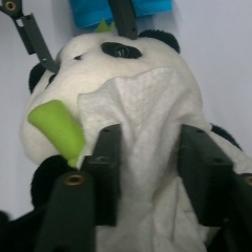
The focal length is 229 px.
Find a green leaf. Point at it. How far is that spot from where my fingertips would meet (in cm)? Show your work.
Where the fingertips would meet: pixel (145, 143), depth ≈ 11.2 cm
Green leaf: pixel (58, 128), depth ≈ 9.8 cm
Ahead = object depth - fingertip depth = 9.8 - 11.2 = -1.4 cm
Right of the fingertips ≈ -3.9 cm
Down from the fingertips ≈ -0.8 cm
Total distance = √(ahead² + right² + down²) = √((-1.4)² + (-3.9)² + (-0.8)²) = 4.2 cm
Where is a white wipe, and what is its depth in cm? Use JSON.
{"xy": [144, 110], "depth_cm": 10.5}
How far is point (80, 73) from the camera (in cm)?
13.0
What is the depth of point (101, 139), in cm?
8.7
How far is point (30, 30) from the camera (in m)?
0.14
